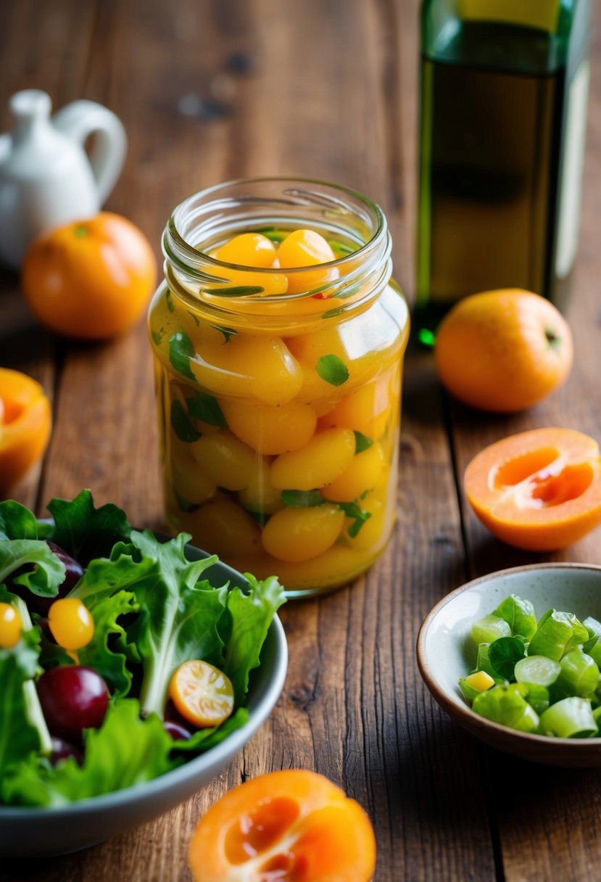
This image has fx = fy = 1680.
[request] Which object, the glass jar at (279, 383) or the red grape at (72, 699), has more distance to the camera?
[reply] the glass jar
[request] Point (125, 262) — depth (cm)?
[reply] 75.0 centimetres
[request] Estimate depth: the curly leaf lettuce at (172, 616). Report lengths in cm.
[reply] 52.6 centimetres
